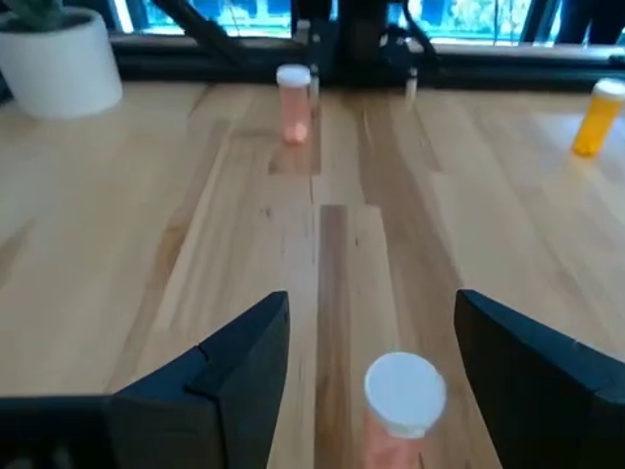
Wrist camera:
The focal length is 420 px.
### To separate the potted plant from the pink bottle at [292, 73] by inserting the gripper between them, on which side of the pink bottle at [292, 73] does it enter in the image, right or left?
left

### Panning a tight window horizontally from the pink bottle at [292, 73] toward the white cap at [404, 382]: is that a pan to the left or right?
right

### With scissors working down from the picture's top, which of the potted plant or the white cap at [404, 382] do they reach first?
the potted plant

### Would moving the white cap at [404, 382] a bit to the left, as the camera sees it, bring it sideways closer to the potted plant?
yes

